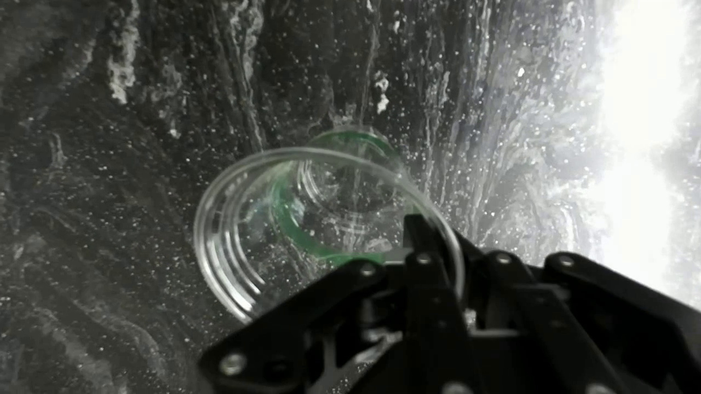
### More than 0.1m between the camera and the colourless cup near (x=323, y=219)? Yes or no?
yes

### How far is the spot at pixel (x=392, y=268) located from the colourless cup near (x=323, y=219)? Tell me briefly.
I get 0.107m.

### How far is the spot at pixel (x=329, y=173) from me, looking through this camera? Tell me briefly.
The depth is 0.217m.

### Please compare the spot at pixel (x=38, y=191) and the spot at pixel (x=392, y=268) and say which is nearer to the camera. Tell me briefly.
It's the spot at pixel (x=392, y=268).

